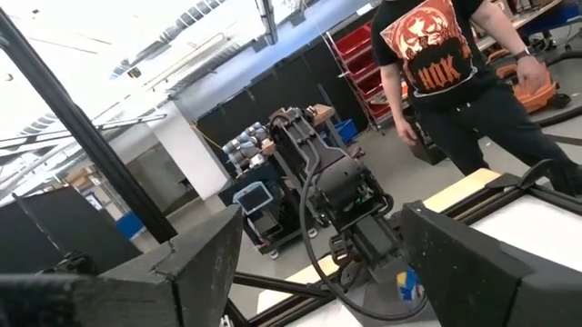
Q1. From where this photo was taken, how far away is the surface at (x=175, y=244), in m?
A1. 0.071m

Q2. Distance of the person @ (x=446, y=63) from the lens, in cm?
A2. 119.9cm

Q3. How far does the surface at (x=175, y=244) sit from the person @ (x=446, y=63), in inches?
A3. 54.4in

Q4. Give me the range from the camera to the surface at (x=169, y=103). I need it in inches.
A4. 188.1in

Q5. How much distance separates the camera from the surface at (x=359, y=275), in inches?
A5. 27.2in

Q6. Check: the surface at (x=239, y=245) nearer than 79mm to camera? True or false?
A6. false

